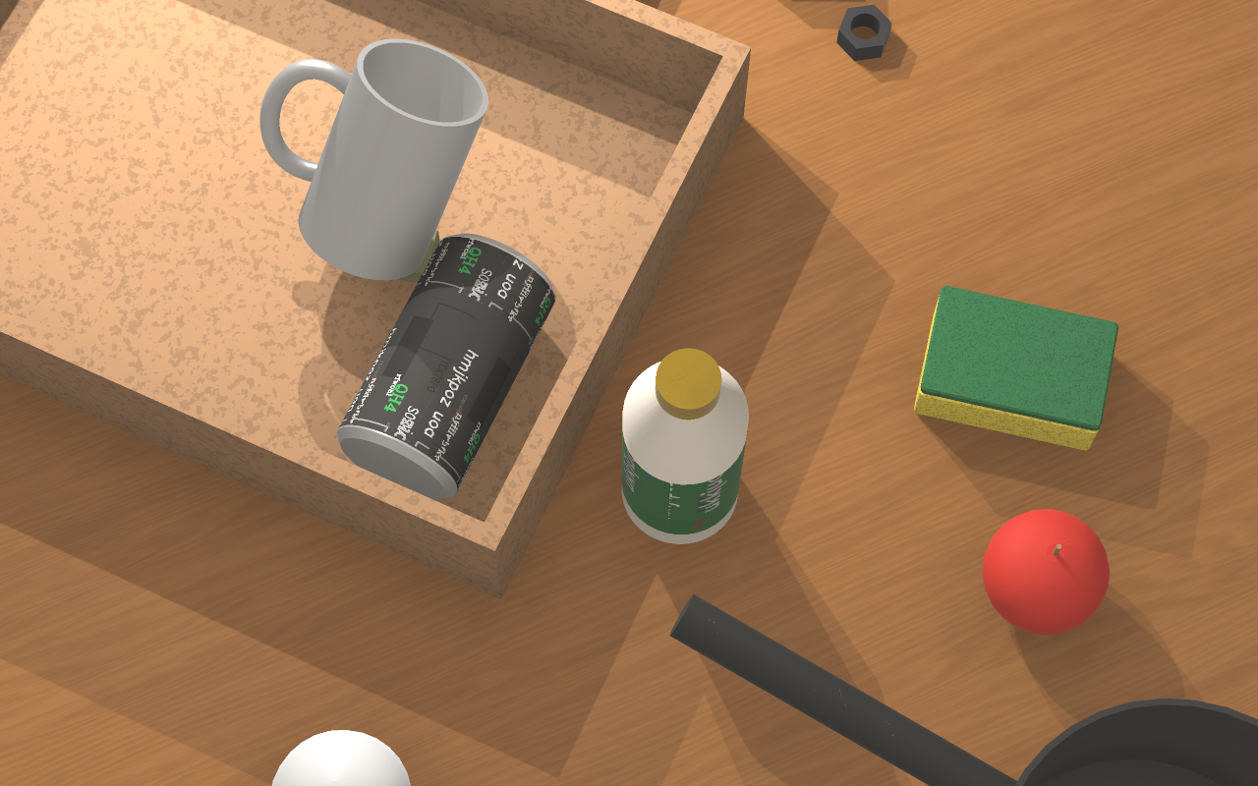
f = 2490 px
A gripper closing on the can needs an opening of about 0.06 m.
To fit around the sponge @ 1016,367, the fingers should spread 0.09 m.
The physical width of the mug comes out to 0.10 m.
